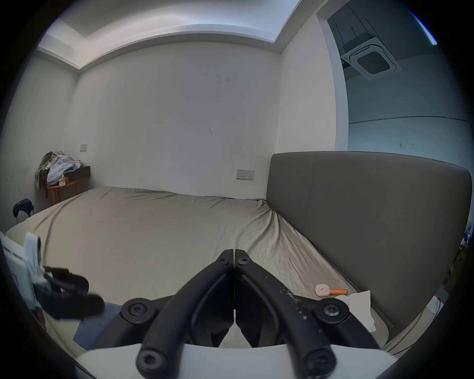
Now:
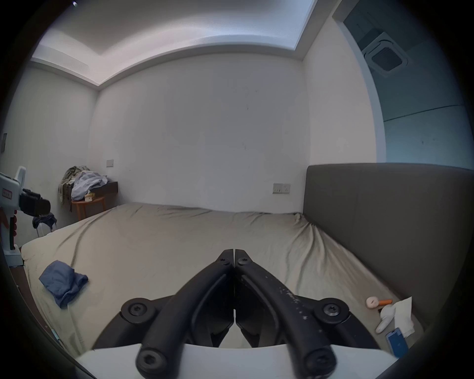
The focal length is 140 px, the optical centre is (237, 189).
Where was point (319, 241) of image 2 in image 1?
[276, 225]
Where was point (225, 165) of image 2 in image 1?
[191, 150]
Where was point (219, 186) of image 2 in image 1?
[184, 171]
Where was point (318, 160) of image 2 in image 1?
[282, 149]
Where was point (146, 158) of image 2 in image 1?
[117, 142]
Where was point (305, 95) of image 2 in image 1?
[278, 86]
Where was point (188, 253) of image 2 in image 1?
[146, 230]
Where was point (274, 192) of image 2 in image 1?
[238, 178]
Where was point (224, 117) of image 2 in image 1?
[194, 104]
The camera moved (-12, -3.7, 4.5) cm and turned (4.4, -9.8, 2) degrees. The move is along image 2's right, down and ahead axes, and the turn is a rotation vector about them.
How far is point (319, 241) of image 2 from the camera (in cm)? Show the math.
Same point in image 1: (276, 225)
Lens distortion: too large to triangulate
Depth by eye ~ 76.0 cm
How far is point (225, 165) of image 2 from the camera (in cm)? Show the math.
Same point in image 1: (191, 150)
Lens distortion: small
Corrected for the turn = (191, 150) rotated by (-4.4, 9.8, -2) degrees = (216, 164)
Parallax in x = 216 - 225 = -9 px, too small to triangulate
Depth by eye ~ 134.2 cm
